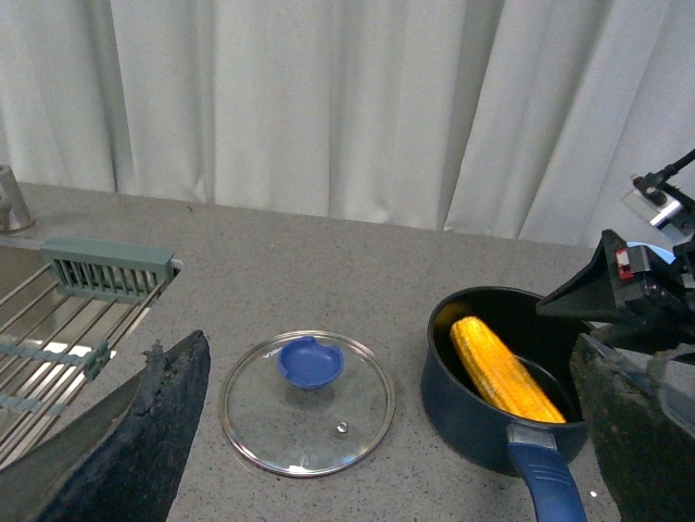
The distance from the fingertips to the lid at pixel (293,430) is thirty-two centimetres.
